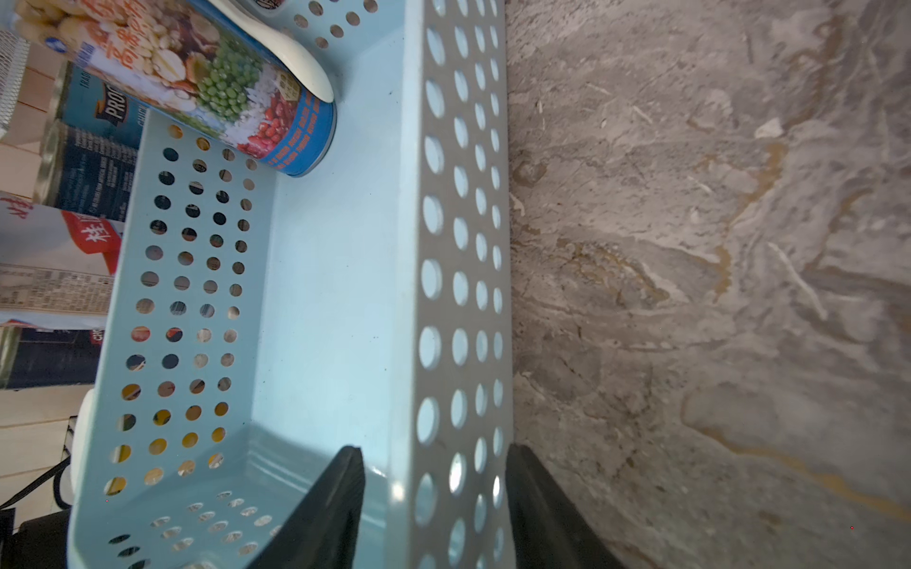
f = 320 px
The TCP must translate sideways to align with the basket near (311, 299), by 8 cm left.
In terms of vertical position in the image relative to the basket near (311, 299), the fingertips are further down.
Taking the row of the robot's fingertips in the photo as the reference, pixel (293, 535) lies below it.
